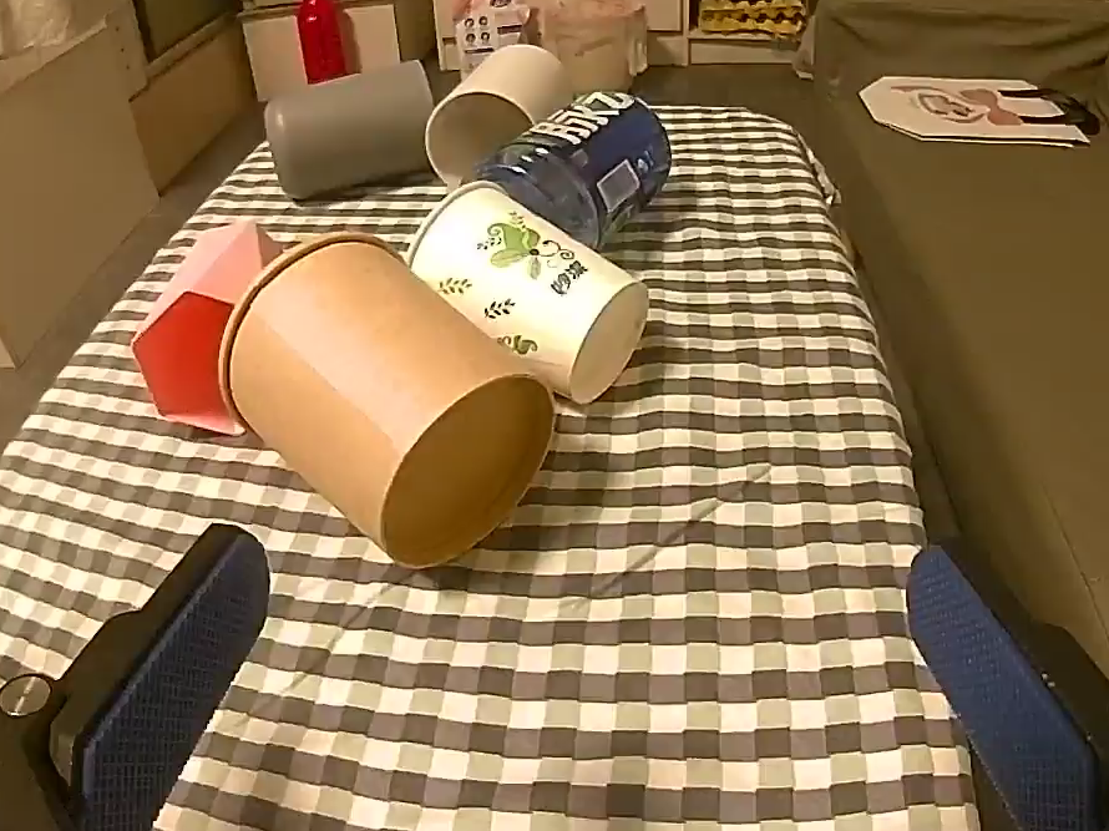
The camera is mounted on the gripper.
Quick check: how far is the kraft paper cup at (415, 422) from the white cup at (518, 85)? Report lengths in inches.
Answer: 10.8 in.
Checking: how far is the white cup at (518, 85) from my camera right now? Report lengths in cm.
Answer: 42.6 cm.
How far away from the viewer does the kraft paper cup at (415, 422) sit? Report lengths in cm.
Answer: 20.3 cm.
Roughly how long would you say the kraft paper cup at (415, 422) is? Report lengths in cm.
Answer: 11.3 cm.
